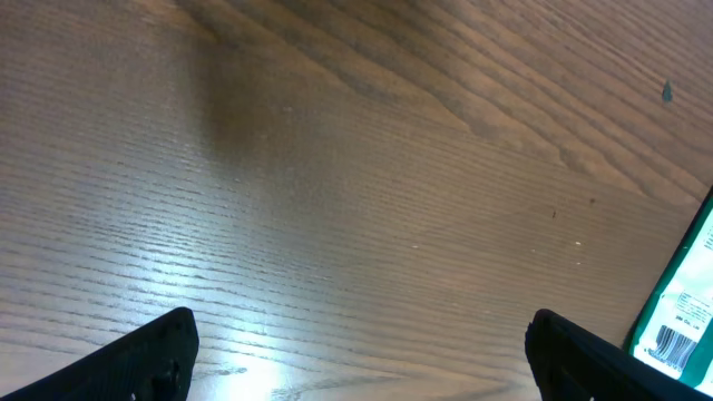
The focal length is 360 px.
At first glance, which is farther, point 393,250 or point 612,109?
point 612,109

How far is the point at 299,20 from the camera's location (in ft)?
0.64

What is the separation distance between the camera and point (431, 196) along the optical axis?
241 mm

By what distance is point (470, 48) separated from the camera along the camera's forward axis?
22.9cm

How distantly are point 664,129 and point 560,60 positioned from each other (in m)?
0.12

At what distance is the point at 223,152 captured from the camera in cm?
19.7

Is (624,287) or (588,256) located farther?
(624,287)

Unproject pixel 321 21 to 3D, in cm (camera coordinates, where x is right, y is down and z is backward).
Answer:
(-2.1, -9.9, -19.9)

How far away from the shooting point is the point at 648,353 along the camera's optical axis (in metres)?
0.33

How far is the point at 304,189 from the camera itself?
8.46 inches

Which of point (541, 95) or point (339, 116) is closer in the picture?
point (339, 116)

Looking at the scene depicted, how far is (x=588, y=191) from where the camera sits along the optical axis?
0.28 metres

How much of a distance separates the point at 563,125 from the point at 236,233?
0.778 ft

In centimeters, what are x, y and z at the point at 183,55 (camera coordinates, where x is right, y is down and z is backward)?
(-9.0, -7.4, -18.3)

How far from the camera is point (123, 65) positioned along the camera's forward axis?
0.577 feet

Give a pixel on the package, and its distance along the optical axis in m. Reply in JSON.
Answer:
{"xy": [682, 306], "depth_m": 0.318}

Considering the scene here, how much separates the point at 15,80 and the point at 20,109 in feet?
0.04

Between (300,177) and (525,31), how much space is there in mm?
177
